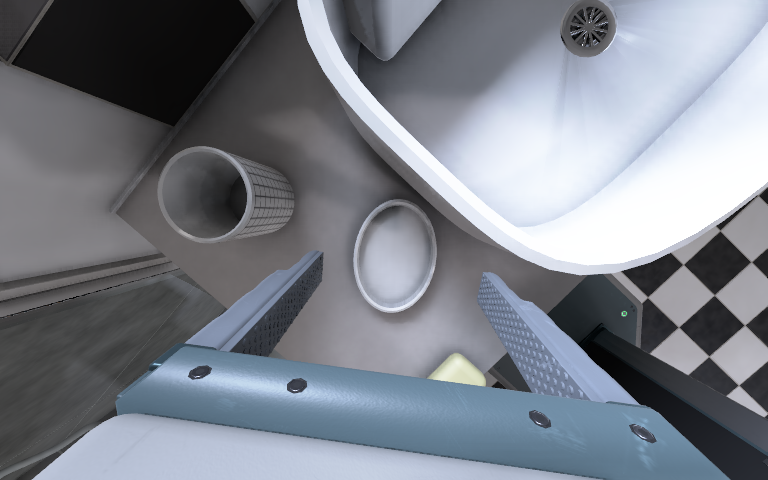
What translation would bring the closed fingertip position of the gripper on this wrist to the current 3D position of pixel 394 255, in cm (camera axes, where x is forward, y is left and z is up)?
(10.9, 0.0, 1.0)

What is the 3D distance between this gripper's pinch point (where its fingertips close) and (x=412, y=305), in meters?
0.135

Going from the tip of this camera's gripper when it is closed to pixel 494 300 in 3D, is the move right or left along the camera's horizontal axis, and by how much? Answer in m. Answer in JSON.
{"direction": "right", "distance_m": 0.057}

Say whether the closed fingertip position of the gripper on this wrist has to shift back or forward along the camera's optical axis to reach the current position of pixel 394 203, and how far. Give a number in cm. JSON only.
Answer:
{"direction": "forward", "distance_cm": 9.0}

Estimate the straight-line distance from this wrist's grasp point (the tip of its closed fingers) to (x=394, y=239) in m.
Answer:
0.110

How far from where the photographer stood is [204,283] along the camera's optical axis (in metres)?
0.333

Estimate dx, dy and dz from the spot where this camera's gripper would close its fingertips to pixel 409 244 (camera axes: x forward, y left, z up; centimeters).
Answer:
(10.7, -1.7, 2.2)

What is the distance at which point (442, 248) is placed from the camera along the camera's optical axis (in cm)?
32.1

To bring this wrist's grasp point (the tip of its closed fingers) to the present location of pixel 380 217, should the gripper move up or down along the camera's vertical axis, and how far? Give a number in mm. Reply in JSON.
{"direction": "up", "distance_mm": 53}

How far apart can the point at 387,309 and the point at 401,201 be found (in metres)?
0.122

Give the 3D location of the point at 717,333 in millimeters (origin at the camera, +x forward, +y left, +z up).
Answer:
(1205, -1478, -414)

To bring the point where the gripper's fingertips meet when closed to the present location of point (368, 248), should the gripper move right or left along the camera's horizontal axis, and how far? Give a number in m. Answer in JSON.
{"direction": "left", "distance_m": 0.031}

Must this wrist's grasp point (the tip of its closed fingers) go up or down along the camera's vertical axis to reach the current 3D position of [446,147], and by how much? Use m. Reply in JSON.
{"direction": "up", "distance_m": 0.124}

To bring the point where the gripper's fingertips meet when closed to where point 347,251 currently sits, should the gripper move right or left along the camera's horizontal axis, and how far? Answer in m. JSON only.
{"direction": "left", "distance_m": 0.056}

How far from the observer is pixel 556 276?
1.052 ft

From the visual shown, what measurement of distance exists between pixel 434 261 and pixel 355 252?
3.47 inches

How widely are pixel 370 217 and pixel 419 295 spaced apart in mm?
103

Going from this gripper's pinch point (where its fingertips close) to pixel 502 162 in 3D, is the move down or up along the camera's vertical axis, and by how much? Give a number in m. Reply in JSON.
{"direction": "up", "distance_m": 0.109}

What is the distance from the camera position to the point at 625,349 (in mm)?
830

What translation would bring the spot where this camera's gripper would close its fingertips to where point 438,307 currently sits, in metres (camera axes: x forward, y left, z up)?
(0.122, -0.053, -0.054)
